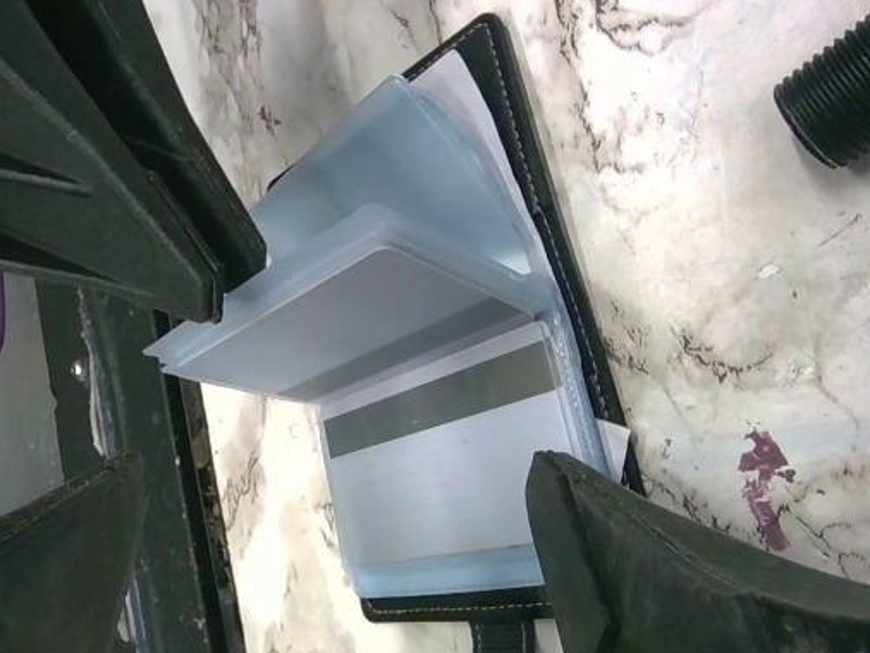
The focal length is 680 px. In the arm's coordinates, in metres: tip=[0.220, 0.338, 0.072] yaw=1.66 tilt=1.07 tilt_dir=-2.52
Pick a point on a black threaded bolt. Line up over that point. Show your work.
Black threaded bolt: at (845, 102)
Spot straight below the gripper: (465, 449)
Gap right in the image ~ 0.088 m
Gap up in the image ~ 0.065 m
Image right, in the arm's axes = (cos(yaw), sin(yaw)) = (cos(1.66), sin(1.66)) = (-0.089, 0.996)
Image up, in the arm's axes = (-sin(yaw), cos(yaw)) = (-0.996, -0.089)
Move = gap right * image right + gap up * image up = 0.088 * (-0.089, 0.996) + 0.065 * (-0.996, -0.089) = (-0.073, 0.082) m
Target = tip + move = (0.220, 0.338) + (-0.073, 0.082) = (0.147, 0.420) m
Distance to move = sqrt((-0.073)**2 + 0.082**2) = 0.110 m
Already lined up (within 0.02 m)? 0.110 >= 0.02, so no
